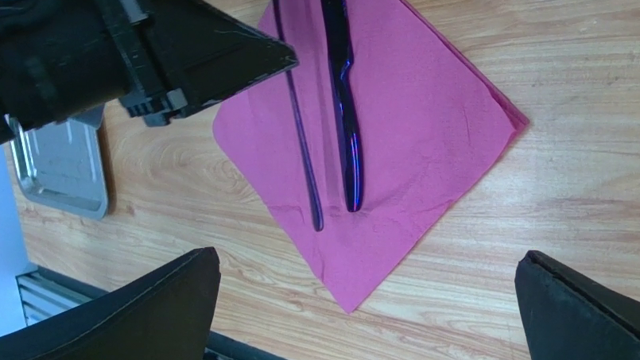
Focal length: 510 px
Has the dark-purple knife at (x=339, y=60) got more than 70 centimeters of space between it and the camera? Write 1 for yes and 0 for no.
0

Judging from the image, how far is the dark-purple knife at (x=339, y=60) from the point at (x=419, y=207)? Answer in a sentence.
Taking depth into account, the dark-purple knife at (x=339, y=60) and the point at (x=419, y=207) are 11.2 centimeters apart.

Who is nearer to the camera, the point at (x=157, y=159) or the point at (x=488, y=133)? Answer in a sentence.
Comparing the point at (x=157, y=159) with the point at (x=488, y=133), the nearer to the camera is the point at (x=488, y=133).

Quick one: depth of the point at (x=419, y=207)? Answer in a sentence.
Measured from the camera, the point at (x=419, y=207) is 32.6 centimeters away.

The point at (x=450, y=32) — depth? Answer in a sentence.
The distance from the camera to the point at (x=450, y=32) is 29.5 centimeters.

